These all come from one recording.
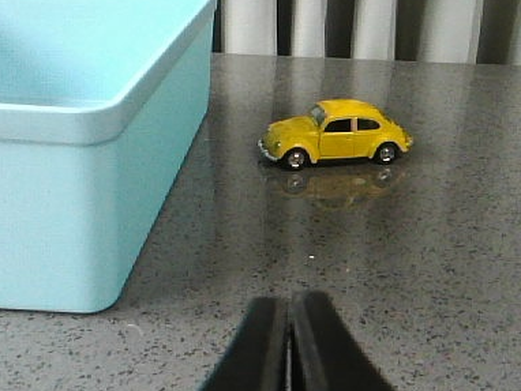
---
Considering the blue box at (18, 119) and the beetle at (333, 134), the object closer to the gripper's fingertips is the blue box.
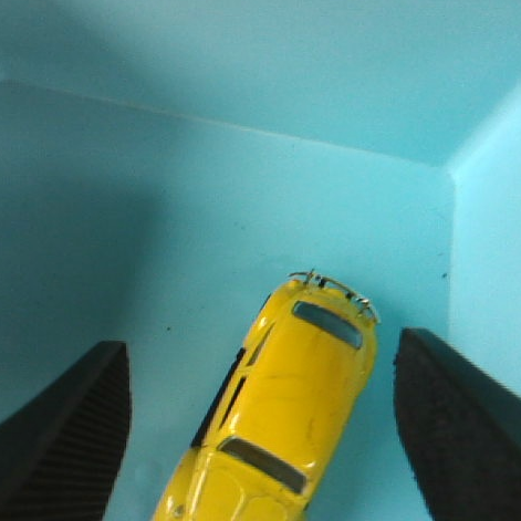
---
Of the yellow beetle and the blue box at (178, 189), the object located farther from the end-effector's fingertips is the blue box.
